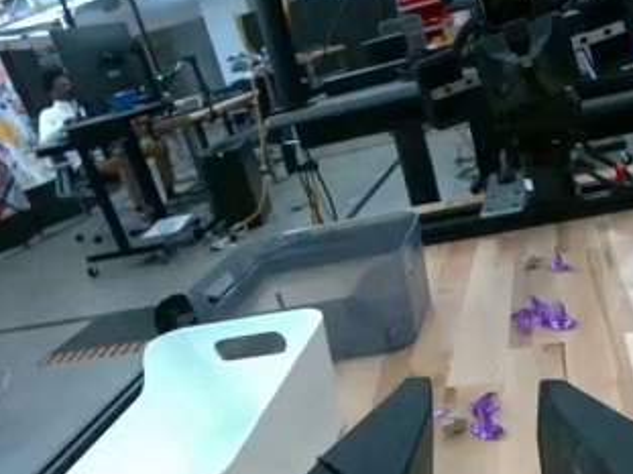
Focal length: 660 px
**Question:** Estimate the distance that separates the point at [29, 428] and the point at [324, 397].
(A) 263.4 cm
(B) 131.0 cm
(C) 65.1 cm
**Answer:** A

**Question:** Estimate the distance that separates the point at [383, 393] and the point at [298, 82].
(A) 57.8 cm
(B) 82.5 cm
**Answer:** B

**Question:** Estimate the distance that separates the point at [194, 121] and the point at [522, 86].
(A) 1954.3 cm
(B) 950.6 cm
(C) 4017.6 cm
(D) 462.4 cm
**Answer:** D

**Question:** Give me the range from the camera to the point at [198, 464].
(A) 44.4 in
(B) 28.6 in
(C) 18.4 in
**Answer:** C

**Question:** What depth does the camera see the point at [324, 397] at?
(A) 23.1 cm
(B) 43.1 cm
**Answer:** B

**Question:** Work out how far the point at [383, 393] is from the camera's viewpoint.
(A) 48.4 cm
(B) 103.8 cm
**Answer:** A

